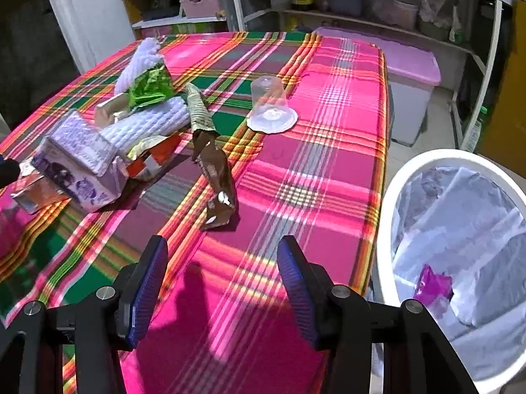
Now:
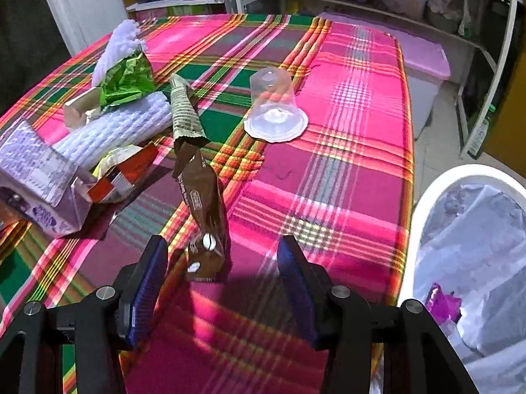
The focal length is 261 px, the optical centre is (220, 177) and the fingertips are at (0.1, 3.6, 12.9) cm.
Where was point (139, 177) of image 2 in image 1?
[165, 160]
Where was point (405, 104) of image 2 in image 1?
[382, 102]
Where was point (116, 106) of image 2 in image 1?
[143, 107]
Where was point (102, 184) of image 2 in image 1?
[136, 163]
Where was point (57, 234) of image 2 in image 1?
[93, 207]
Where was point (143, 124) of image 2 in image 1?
[165, 121]
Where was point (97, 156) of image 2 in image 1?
[129, 145]
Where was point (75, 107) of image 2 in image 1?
[105, 109]
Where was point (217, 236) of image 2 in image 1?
[229, 195]
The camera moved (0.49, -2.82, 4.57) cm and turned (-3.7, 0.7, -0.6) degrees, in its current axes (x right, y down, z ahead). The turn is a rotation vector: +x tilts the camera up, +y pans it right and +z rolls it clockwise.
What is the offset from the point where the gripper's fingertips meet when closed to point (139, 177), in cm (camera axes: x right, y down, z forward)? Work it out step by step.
In image 1: (165, 160)
Lens distortion: small
Without the rotation = (165, 160) rotated by (3.7, -0.7, 0.6) degrees = (162, 142)
Disparity in y = 142 − 177 = -35 px
Pixels from centre = 142 − 177 = -35 px
Depth = (focal length × move down − pixels from centre × move ahead) ÷ disparity = (261 × (-2.82) − (-35) × 4.57) ÷ (-35) = (-736.02 − (-159.95)) ÷ (-35) = -576.07 ÷ (-35) = 16.5 cm
Right of the camera ≈ -5.3 cm
Down from the camera ≈ 0.0 cm
Offset = (right, down, depth) − fingertips = (-5.3, 0.0, 16.5) − (0.1, 3.6, 12.9) = (-5.4, -3.6, 3.6) cm
Is that point where the fingertips would close? no
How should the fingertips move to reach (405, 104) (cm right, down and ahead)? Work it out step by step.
In image 1: (382, 102)
Lens distortion: too large to triangulate
Estimated depth ≈ 18.5 cm
Right of the camera ≈ 16.7 cm
Down from the camera ≈ -6.6 cm
Offset = (right, down, depth) − fingertips = (16.7, -6.6, 18.5) − (0.1, 3.6, 12.9) = (16.6, -10.2, 5.6) cm
Is that point where the fingertips would close? no
